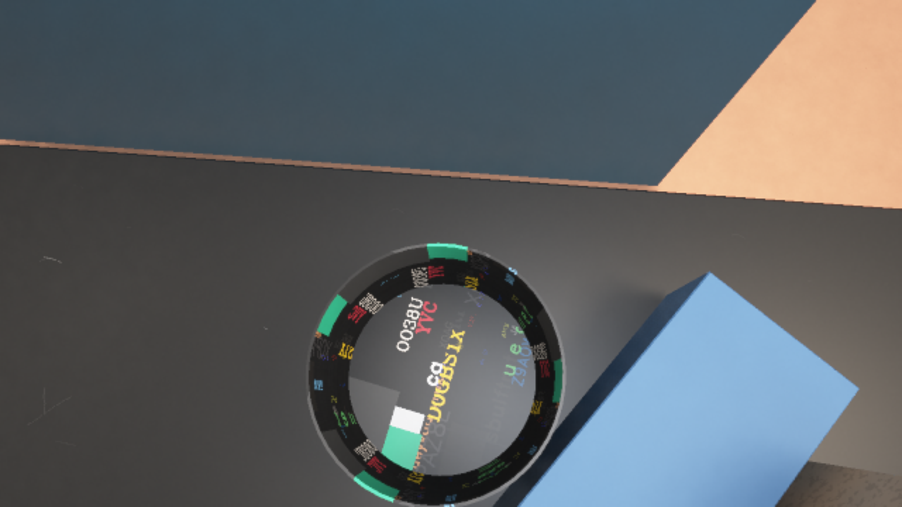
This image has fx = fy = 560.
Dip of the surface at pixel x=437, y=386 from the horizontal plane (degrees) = 0
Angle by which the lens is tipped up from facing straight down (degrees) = 15
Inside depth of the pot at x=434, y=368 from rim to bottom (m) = 0.074
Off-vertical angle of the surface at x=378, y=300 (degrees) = 8
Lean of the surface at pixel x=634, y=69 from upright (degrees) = 0
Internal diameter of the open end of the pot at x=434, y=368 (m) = 0.128
